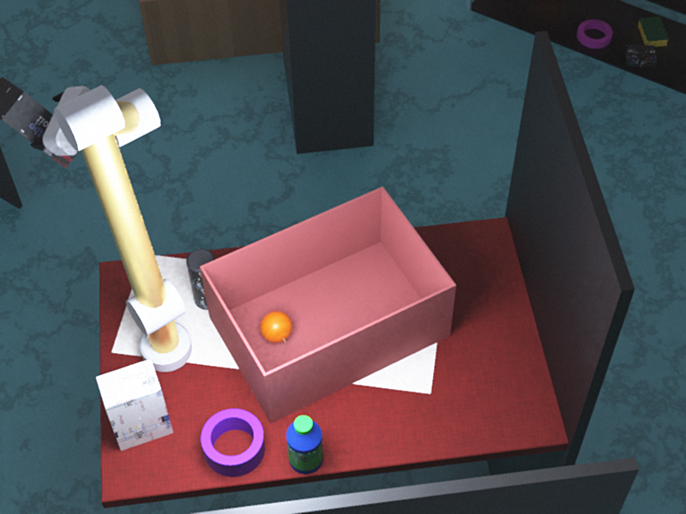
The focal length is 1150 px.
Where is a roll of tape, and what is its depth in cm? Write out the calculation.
Pixel: (226, 425)
Edge pixels: (225, 411), (241, 475)
Size in pixels = sqrt((241 - 225)^2 + (475 - 411)^2) = 66 px
Real size: about 11.6 cm
Depth = focal length * real size / size in pixels = 1150 * 11.6 / 66 = 202.1 cm
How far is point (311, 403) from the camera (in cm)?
209.5
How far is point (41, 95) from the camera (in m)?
3.664
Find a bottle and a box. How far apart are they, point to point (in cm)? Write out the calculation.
Bottle: pixel (304, 445), depth: about 193.8 cm
Box: pixel (135, 404), depth: about 194.4 cm
Gap across the image: about 29.5 cm
Depth gap = 194.4 - 193.8 = 0.6 cm
Straight-line distance = sqrt(gap across the image^2 + depth gap^2) = sqrt(29.5^2 + 0.6^2) = 29.5 cm
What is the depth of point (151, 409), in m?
1.976
